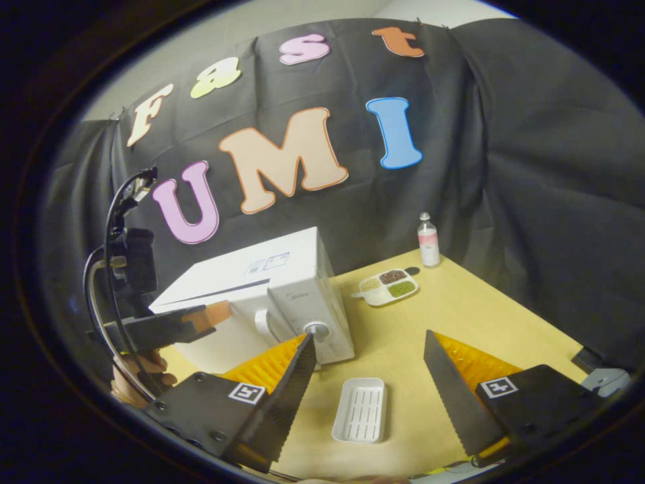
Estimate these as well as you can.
Please tell me the depth of the microwave oven seen at column 257, row 295 as seen from the camera. Use a full sentence.
Looking through the camera, the microwave oven seen at column 257, row 295 is about 0.317 m away.
Please tell me the depth of the divided dish seen at column 386, row 287 as seen from the camera. Use a full sentence.
Looking through the camera, the divided dish seen at column 386, row 287 is about 0.593 m away.
Please tell me the depth of the white tray seen at column 359, row 410 as seen from the camera. Use a full sentence.
Looking through the camera, the white tray seen at column 359, row 410 is about 0.245 m away.
Please tell me the depth of the bottle seen at column 428, row 240 as seen from the camera. Use a full sentence.
Looking through the camera, the bottle seen at column 428, row 240 is about 0.589 m away.
